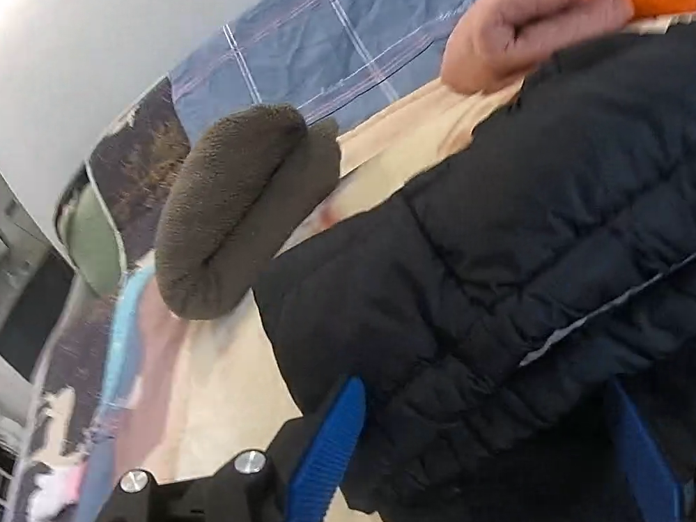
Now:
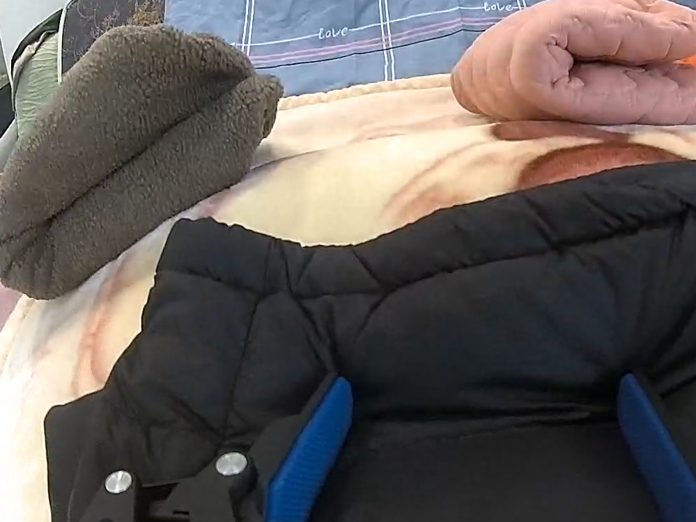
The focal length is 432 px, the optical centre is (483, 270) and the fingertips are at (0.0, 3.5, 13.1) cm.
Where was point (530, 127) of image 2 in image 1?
[503, 82]
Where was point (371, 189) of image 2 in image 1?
[426, 149]
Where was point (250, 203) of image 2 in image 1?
[353, 191]
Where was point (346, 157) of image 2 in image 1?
[400, 144]
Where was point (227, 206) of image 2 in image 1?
[338, 200]
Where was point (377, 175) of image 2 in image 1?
[425, 143]
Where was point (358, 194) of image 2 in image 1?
[420, 154]
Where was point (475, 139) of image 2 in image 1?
[475, 100]
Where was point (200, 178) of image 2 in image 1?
[310, 192]
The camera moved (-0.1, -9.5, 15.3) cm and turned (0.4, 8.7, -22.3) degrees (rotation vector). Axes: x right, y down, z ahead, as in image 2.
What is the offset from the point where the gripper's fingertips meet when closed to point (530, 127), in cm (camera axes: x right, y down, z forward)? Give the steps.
In image 1: (503, 82)
Lens distortion: too large to triangulate
Depth by eye ~ 33.1 cm
Right of the camera ~ 3.8 cm
Down from the camera ~ -11.5 cm
From the fingertips = (right, down, depth) - fingertips = (3.8, -11.5, 33.1) - (0.0, 3.5, 13.1) = (3.8, -15.0, 20.0) cm
Would the fingertips close on that exact spot? no
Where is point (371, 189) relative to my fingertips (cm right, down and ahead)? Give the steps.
In image 1: (426, 149)
Lens distortion: too large to triangulate
Depth by eye ~ 26.6 cm
Right of the camera ~ -7.2 cm
Down from the camera ~ -5.2 cm
From the fingertips = (right, down, depth) - fingertips = (-7.2, -5.2, 26.6) - (0.0, 3.5, 13.1) = (-7.2, -8.7, 13.5) cm
Would the fingertips close on that exact spot? no
